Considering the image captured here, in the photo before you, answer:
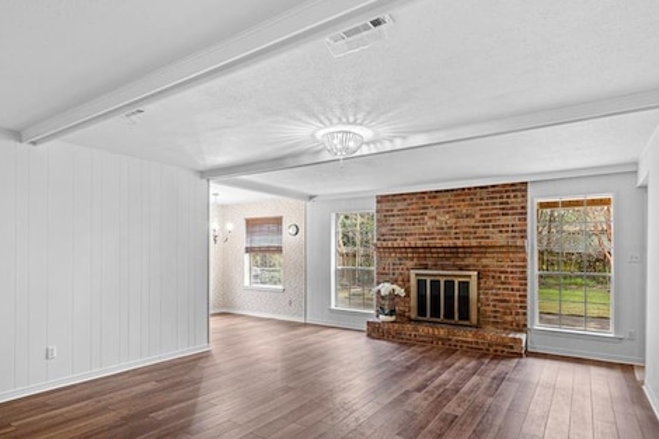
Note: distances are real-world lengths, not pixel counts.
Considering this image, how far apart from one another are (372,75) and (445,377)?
3.32 meters

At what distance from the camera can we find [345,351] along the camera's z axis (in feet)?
18.3

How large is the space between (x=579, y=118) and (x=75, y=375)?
202 inches

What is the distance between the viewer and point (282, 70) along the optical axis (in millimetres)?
2500

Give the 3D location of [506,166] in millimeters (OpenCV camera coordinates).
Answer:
(2192, -648, 5147)

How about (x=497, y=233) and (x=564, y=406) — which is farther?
(x=497, y=233)

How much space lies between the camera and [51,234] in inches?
159

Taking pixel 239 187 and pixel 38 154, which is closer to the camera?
pixel 38 154

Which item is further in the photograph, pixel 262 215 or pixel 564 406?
pixel 262 215

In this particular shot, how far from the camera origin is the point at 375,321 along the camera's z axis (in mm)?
6586

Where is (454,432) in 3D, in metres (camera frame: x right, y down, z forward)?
(0.94, 1.60, 3.01)

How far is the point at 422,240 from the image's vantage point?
262 inches

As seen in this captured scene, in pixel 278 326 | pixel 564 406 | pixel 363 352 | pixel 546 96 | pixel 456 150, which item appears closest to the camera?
pixel 546 96

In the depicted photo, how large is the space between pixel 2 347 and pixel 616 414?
17.7 feet

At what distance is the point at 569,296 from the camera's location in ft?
18.1

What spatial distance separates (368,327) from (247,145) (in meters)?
3.78

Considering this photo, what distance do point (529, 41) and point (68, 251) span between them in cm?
439

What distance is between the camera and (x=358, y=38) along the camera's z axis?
2112 millimetres

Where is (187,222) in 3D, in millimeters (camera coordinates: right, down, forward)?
(-1905, 48, 5450)

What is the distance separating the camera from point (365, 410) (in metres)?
3.44

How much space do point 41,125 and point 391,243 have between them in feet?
16.6

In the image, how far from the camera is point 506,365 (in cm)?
490

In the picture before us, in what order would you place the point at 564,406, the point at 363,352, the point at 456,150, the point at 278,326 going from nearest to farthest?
the point at 564,406
the point at 456,150
the point at 363,352
the point at 278,326
